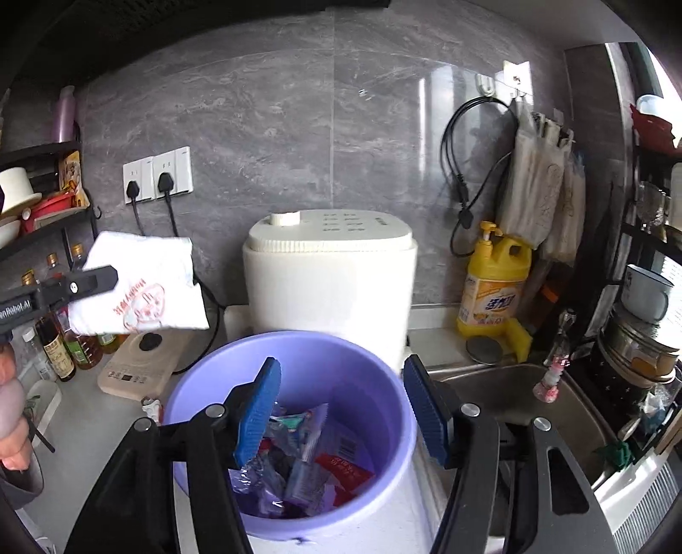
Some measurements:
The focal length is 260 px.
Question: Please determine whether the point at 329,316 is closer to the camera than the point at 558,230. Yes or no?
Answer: yes

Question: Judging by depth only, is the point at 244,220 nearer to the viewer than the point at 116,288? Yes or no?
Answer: no

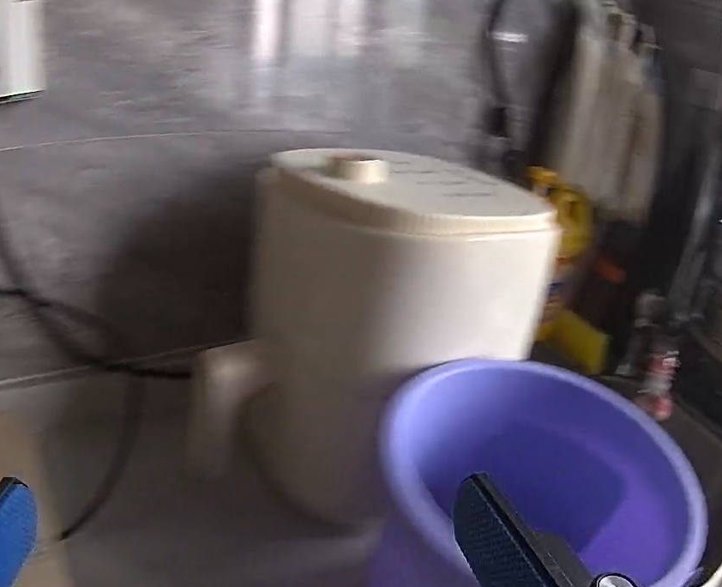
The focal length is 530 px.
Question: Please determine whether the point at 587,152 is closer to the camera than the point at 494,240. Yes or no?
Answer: no

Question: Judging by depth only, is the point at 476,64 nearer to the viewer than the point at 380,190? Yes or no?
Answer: no

